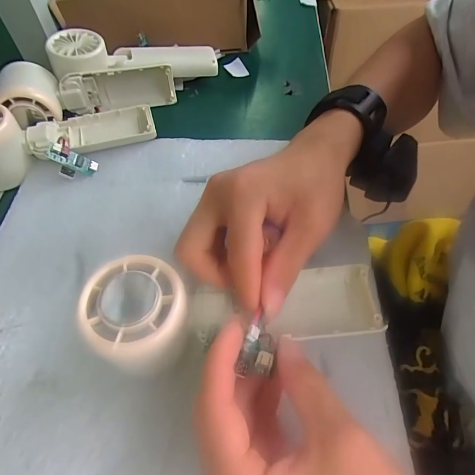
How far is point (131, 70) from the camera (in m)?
0.34
